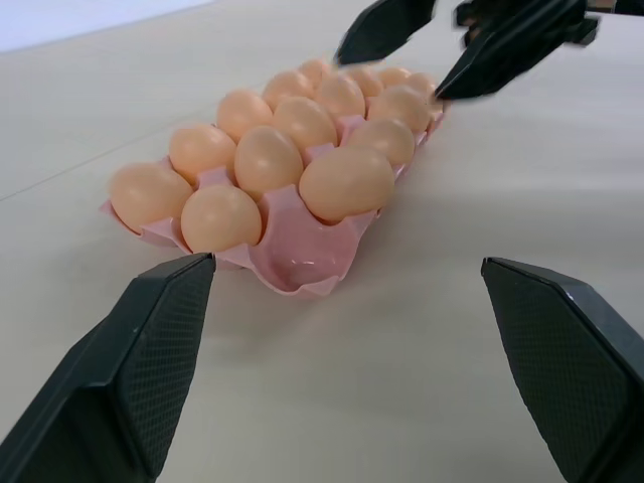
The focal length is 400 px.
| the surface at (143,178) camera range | 17.2 cm. |
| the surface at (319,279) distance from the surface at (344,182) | 4.6 cm. |
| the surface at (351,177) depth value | 18.0 cm. |
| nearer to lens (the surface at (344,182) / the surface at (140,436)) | The surface at (140,436). |
